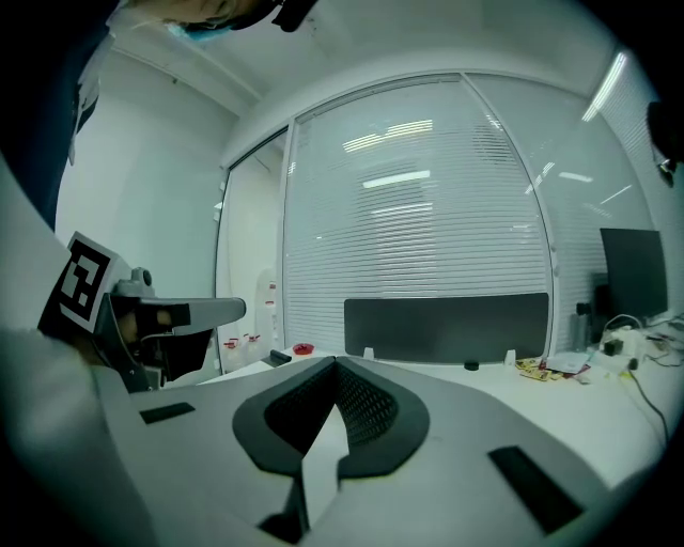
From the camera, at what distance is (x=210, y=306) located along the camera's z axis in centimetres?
12.6

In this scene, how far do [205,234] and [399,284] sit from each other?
5.352ft

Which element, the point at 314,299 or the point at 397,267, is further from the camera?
the point at 314,299

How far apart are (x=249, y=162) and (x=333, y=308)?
2274 millimetres

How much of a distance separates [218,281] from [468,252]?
181.3cm

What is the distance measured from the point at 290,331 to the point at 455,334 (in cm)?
75.9

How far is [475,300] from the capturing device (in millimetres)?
446

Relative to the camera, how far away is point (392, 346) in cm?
56.3

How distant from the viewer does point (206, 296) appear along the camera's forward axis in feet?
4.028

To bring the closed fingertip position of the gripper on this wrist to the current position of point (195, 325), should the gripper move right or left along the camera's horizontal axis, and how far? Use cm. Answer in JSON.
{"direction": "left", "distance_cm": 12.0}

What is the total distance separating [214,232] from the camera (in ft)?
4.209

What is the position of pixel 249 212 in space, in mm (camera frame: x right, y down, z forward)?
(-1131, -827, 1816)

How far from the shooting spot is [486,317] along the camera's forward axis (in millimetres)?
424

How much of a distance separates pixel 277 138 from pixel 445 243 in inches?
59.86

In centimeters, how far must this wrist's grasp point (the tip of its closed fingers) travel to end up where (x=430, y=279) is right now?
56.3

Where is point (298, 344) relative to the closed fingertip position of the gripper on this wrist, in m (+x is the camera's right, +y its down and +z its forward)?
(-0.191, 0.277, 0.643)

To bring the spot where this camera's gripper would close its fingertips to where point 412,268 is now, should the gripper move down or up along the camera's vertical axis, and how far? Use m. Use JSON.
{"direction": "up", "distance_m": 0.086}

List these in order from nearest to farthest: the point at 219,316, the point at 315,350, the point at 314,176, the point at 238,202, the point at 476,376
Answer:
the point at 219,316 → the point at 476,376 → the point at 315,350 → the point at 314,176 → the point at 238,202

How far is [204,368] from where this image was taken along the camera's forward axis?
109.9cm

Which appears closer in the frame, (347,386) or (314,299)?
(347,386)

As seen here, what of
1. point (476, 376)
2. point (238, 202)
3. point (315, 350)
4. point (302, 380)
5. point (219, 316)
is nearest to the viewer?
point (302, 380)

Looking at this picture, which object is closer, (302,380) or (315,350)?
(302,380)

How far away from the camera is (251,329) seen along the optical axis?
1.759 m

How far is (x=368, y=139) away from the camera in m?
0.688

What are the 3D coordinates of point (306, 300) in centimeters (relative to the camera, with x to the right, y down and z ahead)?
(-16.3, 11.6, 78.8)

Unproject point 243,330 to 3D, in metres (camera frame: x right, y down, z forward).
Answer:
(-1.098, 0.610, 1.649)

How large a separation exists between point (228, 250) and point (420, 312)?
1.876 metres
